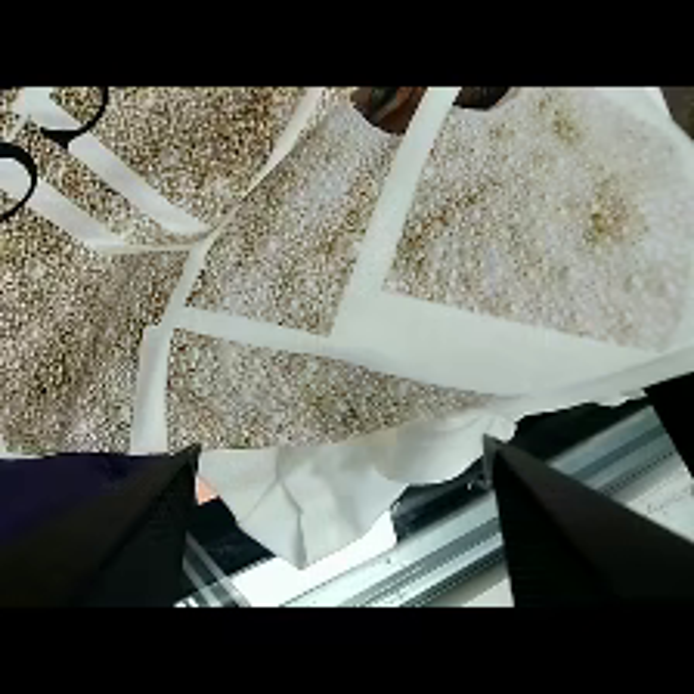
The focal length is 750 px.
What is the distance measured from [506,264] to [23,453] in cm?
17.5

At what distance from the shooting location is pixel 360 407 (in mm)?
228

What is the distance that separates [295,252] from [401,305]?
35mm

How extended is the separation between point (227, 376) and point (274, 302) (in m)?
0.027

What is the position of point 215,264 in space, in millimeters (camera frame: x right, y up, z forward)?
(-33, 29, 227)

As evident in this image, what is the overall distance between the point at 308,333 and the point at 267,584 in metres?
0.154

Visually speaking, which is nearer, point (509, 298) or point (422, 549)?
point (509, 298)

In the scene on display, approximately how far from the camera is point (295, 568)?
0.332 meters

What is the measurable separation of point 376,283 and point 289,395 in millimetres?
43

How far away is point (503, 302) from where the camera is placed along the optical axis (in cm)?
21.5

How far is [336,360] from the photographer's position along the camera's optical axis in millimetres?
218

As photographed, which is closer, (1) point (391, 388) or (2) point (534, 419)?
(1) point (391, 388)

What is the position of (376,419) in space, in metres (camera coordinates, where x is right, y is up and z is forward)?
(0.016, -0.019, 0.230)

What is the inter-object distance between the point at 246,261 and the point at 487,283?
0.072m

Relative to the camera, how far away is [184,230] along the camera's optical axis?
0.275m

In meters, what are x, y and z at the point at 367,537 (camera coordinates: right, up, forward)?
(0.020, -0.084, 0.350)

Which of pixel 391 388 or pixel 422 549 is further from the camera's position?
pixel 422 549

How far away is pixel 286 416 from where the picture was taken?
0.231m

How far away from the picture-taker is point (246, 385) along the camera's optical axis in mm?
225

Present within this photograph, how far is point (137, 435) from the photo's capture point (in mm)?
230

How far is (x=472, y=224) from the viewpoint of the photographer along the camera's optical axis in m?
0.219
